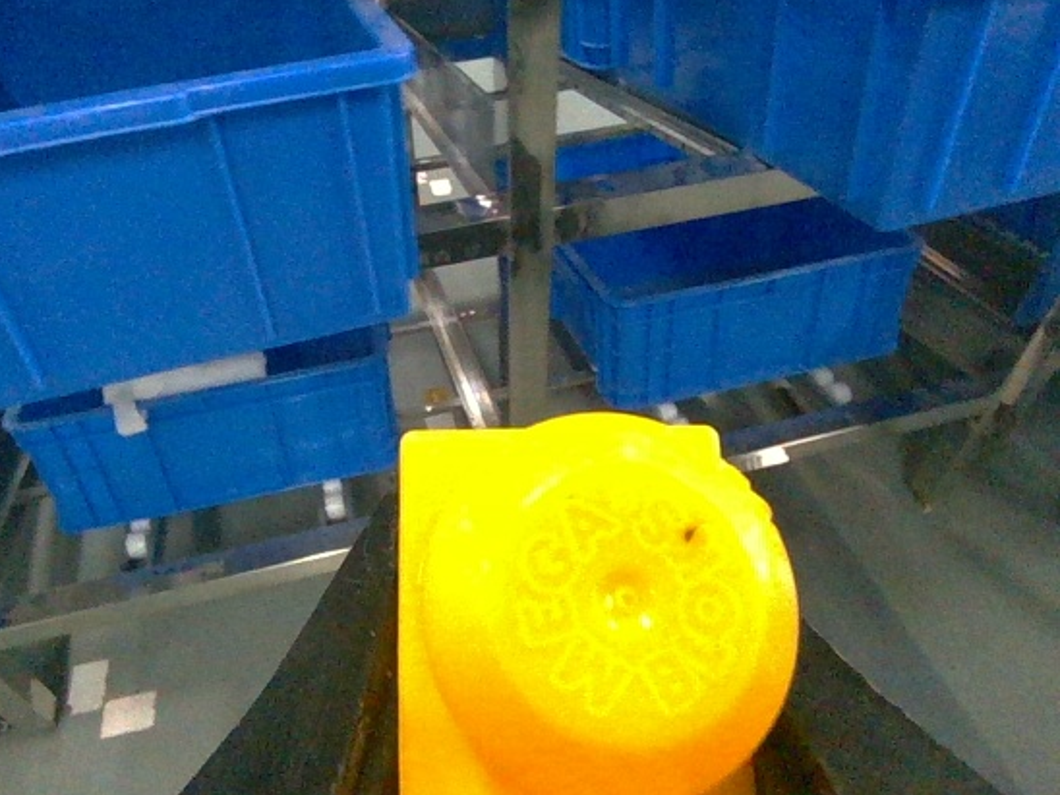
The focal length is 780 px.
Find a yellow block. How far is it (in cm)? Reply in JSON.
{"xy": [596, 614], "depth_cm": 6.2}
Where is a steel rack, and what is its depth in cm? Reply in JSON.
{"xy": [536, 161], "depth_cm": 61.7}
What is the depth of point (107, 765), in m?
1.015
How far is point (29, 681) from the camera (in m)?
1.030
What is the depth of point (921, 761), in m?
0.062
